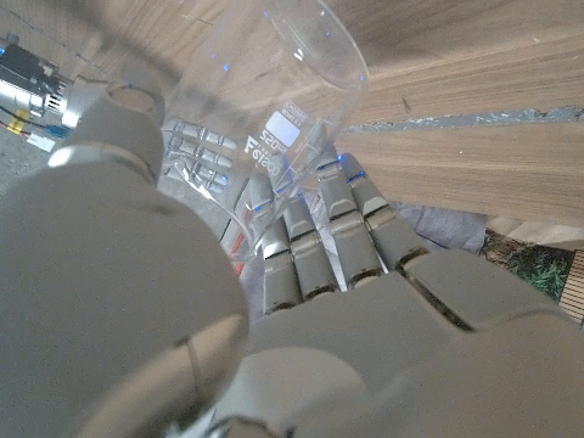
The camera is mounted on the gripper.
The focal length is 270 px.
Camera distance of pixel (499, 167)? Roughly is fine. Write numbers in words. twelve inches
Is pixel (563, 48) farther from the camera than pixel (404, 52)? Yes or no? no
How far is pixel (459, 135) from where the picture was taken? Roughly is fine. Write numbers in words. eleven inches
Checking: how far is pixel (368, 139) from my camera right now? Roughly is fine. Write numbers in words. fifteen inches
closer one? pixel (509, 40) / pixel (23, 17) pixel (509, 40)
